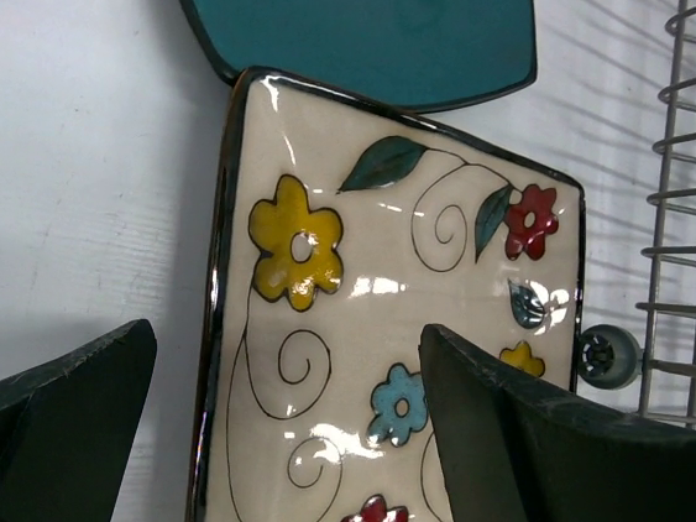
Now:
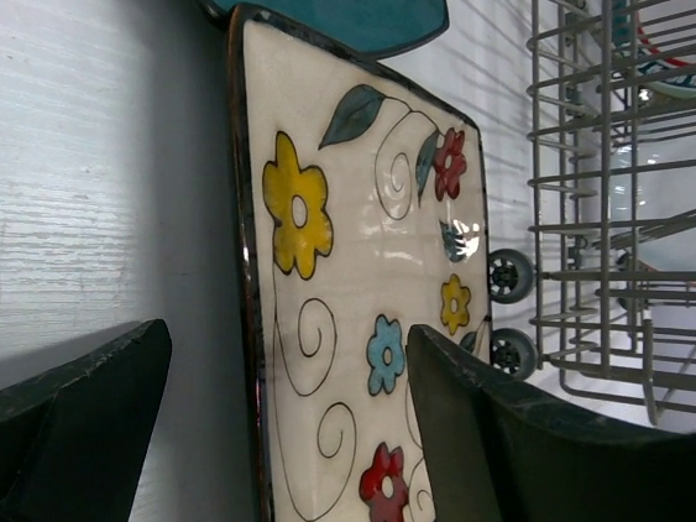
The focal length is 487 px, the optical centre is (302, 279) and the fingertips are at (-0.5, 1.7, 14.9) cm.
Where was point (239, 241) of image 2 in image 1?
[210, 263]
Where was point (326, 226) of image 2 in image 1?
[336, 266]
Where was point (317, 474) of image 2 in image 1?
[280, 498]
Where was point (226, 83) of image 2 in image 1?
[223, 131]
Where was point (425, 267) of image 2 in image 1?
[478, 326]
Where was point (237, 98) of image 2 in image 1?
[231, 144]
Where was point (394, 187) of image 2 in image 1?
[439, 238]
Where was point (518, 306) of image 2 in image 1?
[615, 394]
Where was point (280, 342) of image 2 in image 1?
[247, 360]
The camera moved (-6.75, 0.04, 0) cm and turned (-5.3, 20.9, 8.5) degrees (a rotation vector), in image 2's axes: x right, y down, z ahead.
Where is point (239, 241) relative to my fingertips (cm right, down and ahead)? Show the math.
Match in image 1: (210, 263)
Lens distortion: small
With the camera's turn undone = (210, 263) rotated by (5.3, -20.9, -8.5) degrees = (-4, 242)
Shift in x = -4 - 239 = -243 px
Pixels from centre = -4 - 302 = -306 px
Depth = (focal length * move right - pixels from centre * move ahead) / shift = (487 * (-6.75) - (-306) * 0) / (-243) = (-3287.25 - 0) / (-243) = -3287.25 / (-243) = 13.5 cm
Right of the camera = (x - centre x) * depth / focal length = (239 - 302) * 13.5 / 487 = -1.7 cm
Down from the camera = (y - centre y) * depth / focal length = (241 - 279) * 13.5 / 487 = -1.1 cm
From the fingertips = (right, down, depth) - fingertips = (-1.7, -1.1, 13.5) - (-0.5, 1.7, 14.9) = (-1.2, -2.8, -1.4) cm
Between the fingers? no
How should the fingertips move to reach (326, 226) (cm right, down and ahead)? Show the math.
Match in image 1: (336, 266)
Lens distortion: small
With the camera's turn undone = (336, 266) rotated by (5.3, -20.9, -8.5) degrees = (148, 227)
Shift in x = 148 - 326 = -178 px
Pixels from centre = 148 - 302 = -154 px
Depth = (focal length * move right - pixels from centre * move ahead) / shift = (487 * (-6.75) - (-154) * 0) / (-178) = (-3287.25 - 0) / (-178) = -3287.25 / (-178) = 18.5 cm
Right of the camera = (x - centre x) * depth / focal length = (326 - 302) * 18.5 / 487 = 0.9 cm
Down from the camera = (y - centre y) * depth / focal length = (226 - 279) * 18.5 / 487 = -2.0 cm
From the fingertips = (right, down, depth) - fingertips = (0.9, -2.0, 18.5) - (-0.5, 1.7, 14.9) = (1.4, -3.7, 3.6) cm
Between the fingers? no
